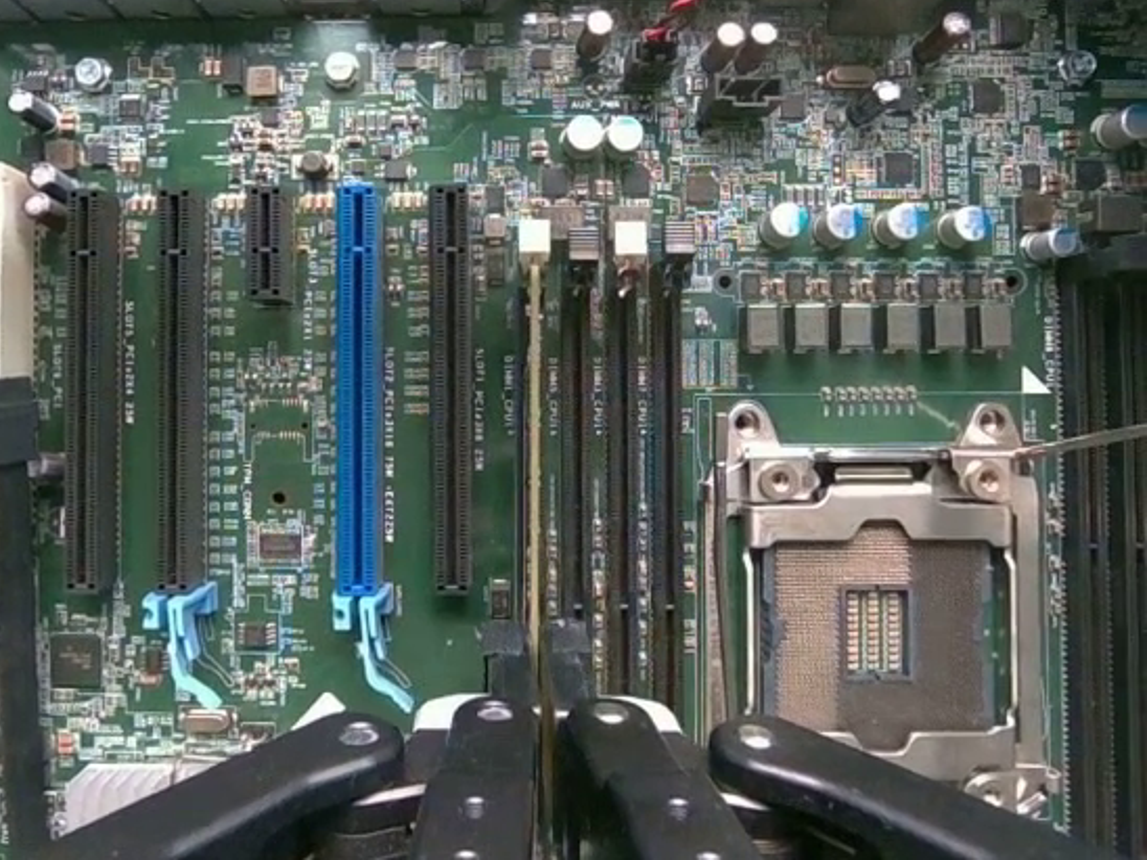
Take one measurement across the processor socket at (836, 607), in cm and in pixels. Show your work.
True size ≈ 7.2 cm
Edge pixels: (724, 612), (1040, 599)
Apparent size = √((1040 - 724)² + (612 - 599)²) = 316 px
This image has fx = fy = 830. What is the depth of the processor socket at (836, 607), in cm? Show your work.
Depth = focal length × true size / apparent size = 830 × 7.2 / 316 = 18.9 cm
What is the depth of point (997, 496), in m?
0.181
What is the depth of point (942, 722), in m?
0.183
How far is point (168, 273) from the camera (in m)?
0.182
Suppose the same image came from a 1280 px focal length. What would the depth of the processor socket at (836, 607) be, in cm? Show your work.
Depth = focal length × true size / apparent size = 1280 × 7.2 / 316 = 29.2 cm
